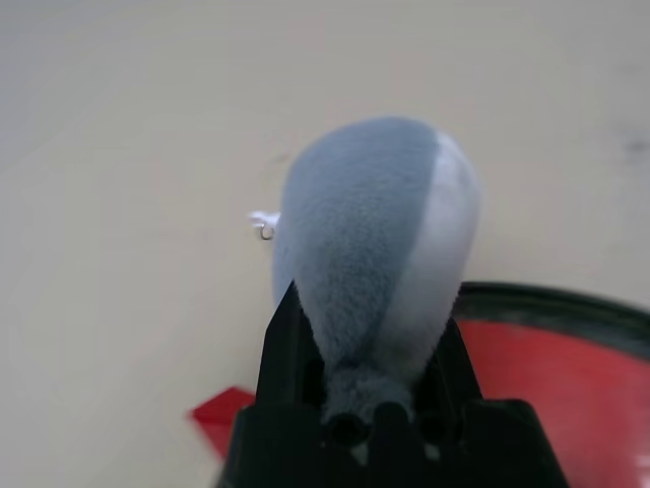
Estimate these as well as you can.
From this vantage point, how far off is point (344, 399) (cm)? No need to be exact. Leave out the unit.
8
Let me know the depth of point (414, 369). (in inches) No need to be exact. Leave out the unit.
3
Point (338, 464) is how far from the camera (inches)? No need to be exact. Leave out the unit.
2
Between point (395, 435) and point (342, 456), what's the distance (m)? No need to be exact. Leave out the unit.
0.01
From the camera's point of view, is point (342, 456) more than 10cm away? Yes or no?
no
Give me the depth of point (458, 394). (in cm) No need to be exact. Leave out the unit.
8
